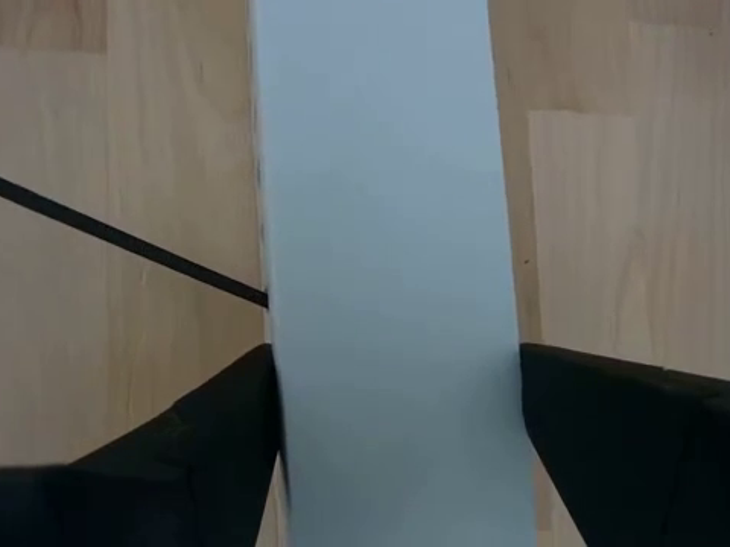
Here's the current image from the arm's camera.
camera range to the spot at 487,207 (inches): 3.9
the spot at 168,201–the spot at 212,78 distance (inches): 1.4
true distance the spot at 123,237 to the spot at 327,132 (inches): 2.5
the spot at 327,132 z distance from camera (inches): 3.8
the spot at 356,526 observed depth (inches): 3.6
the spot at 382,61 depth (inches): 3.9
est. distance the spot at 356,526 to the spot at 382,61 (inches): 3.6
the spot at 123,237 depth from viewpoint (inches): 4.9
